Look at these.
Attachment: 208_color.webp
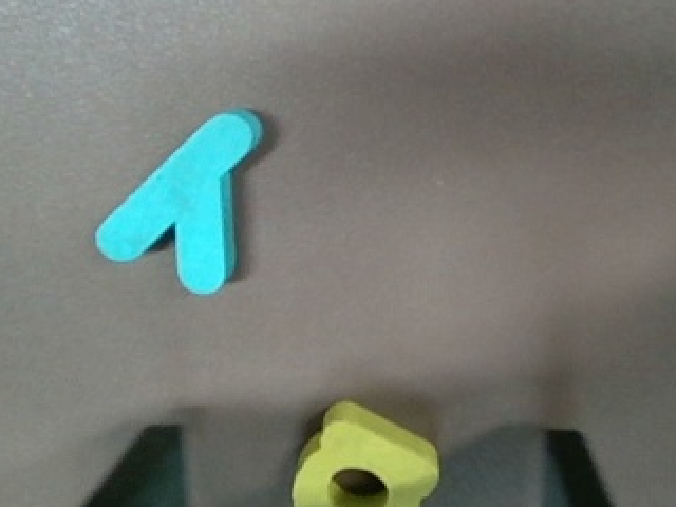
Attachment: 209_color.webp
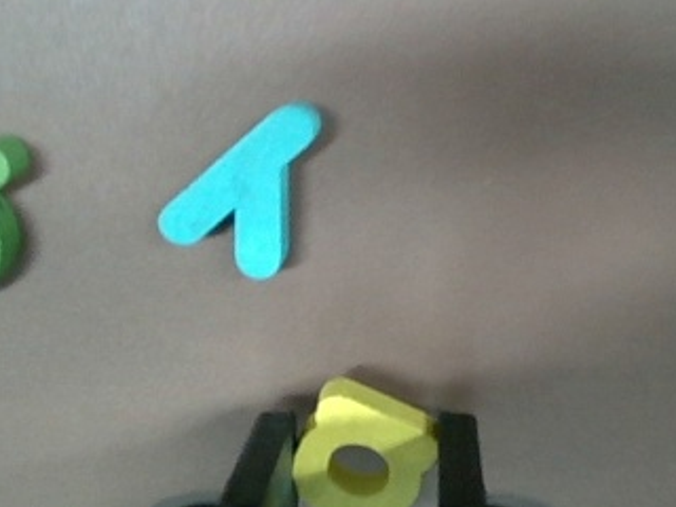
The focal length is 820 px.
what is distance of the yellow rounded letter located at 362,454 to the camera The range from the camera to the yellow rounded letter located at 362,454 is 6.7 in.
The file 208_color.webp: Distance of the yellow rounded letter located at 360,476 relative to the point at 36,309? The actual distance between the point at 36,309 and the yellow rounded letter located at 360,476 is close to 2.8 in.
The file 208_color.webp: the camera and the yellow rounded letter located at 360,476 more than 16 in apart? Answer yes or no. No.
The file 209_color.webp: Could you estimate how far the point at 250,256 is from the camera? The distance between the lens and the point at 250,256 is 6.0 in.
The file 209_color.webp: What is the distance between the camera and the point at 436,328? The point at 436,328 lies at roughly 6.4 in from the camera.
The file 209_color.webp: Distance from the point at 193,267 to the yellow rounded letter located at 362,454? A straight line from the yellow rounded letter located at 362,454 to the point at 193,267 would be 2.0 in long.
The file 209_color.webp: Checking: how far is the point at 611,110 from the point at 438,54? A straight line from the point at 611,110 to the point at 438,54 would be 1.3 in long.
